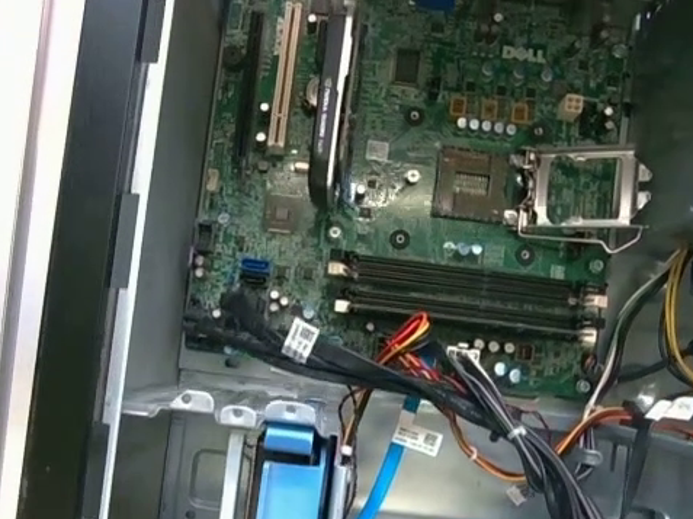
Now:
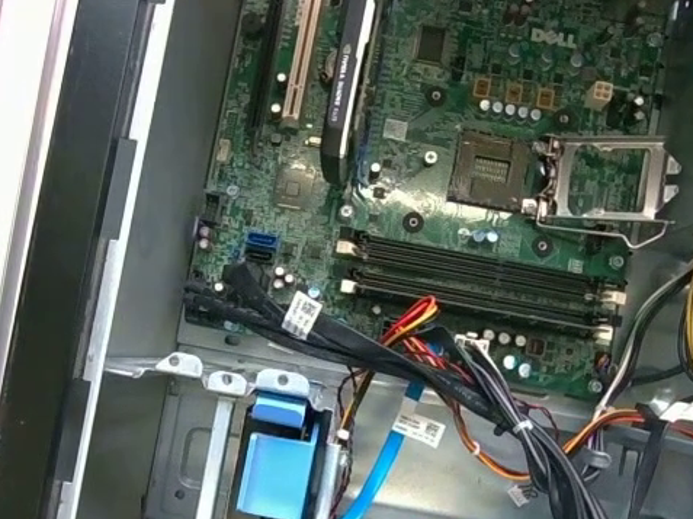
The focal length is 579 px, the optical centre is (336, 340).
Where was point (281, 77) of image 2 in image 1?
[264, 107]
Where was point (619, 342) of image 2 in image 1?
[603, 342]
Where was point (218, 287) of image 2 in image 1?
[216, 313]
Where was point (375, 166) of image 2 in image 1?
[360, 188]
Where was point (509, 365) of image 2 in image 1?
[500, 372]
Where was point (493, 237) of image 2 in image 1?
[477, 249]
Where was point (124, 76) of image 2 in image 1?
[123, 134]
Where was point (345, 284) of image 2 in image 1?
[338, 304]
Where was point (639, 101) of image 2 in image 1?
[609, 111]
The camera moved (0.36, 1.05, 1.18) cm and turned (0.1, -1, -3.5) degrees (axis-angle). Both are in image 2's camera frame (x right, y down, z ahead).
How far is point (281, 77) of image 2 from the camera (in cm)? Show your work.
In image 1: (264, 107)
Lens distortion: small
Without the rotation = (264, 107) rotated by (-0.1, 1, 3.5) degrees = (289, 105)
Shift in y = 105 - 77 = 28 px
Pixels from centre = 105 - 340 = -235 px
Depth = (focal length * move down - pixels from centre * move ahead) / shift = (579 * 1.05 - (-235) * 1.18) / 28 = (607.95 - (-277.3)) / 28 = 885.25 / 28 = 31.6 cm
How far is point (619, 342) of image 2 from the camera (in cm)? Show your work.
In image 1: (603, 342)
Lens distortion: small
Without the rotation = (603, 342) rotated by (-0.1, 1, 3.5) degrees = (615, 360)
Shift in y = 360 - 342 = 18 px
Pixels from centre = 360 - 340 = 20 px
Depth = (focal length * move down - pixels from centre * move ahead) / shift = (579 * 1.05 - 20 * 1.18) / 18 = (607.95 - 23.6) / 18 = 584.35 / 18 = 32.5 cm
